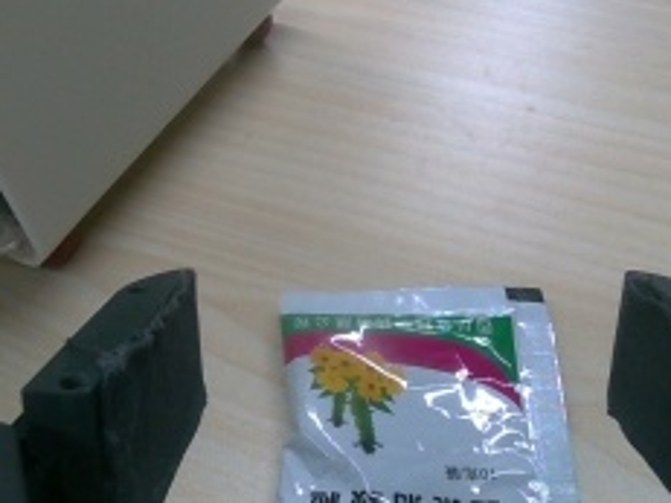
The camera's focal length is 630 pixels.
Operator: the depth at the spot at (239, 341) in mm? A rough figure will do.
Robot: 168
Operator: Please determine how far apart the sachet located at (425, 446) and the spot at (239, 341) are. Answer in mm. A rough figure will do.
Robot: 57
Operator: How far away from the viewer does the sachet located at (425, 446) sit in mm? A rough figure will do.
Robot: 140
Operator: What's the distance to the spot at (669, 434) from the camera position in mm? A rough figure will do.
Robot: 83
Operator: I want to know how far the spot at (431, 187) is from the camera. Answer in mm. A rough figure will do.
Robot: 203
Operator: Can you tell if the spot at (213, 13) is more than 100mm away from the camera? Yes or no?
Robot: Yes.
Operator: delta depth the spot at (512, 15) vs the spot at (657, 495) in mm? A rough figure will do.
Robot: 128
